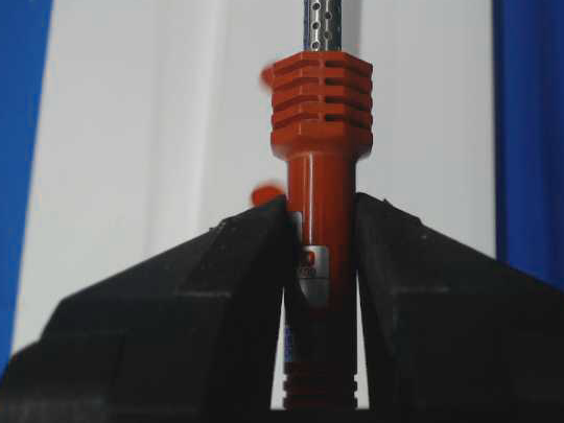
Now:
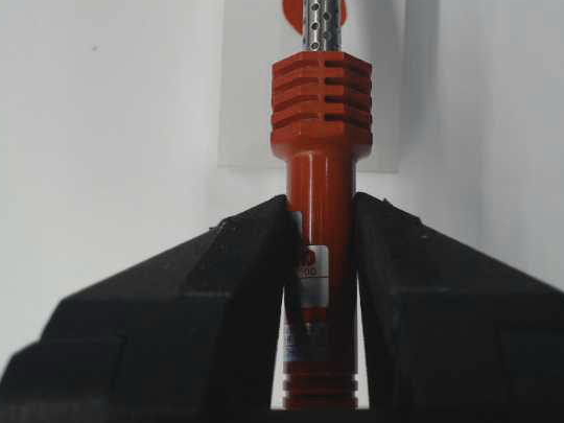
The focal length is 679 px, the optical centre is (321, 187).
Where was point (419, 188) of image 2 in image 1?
hidden
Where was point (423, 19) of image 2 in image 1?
hidden
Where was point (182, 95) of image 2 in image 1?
hidden
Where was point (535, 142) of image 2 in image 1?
hidden
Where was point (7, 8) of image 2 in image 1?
[65, 196]
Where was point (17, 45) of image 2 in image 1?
[69, 221]
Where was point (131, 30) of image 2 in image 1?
[150, 214]
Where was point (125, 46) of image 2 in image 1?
[145, 225]
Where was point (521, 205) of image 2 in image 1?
hidden
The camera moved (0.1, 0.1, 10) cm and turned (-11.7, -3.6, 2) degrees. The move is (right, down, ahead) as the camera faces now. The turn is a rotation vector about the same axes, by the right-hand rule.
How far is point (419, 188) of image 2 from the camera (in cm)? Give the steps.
In image 1: hidden, so can't triangulate
Depth by eye ≈ 22.7 cm
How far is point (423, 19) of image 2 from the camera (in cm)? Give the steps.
In image 1: hidden, so can't triangulate
Depth by eye ≈ 22.9 cm
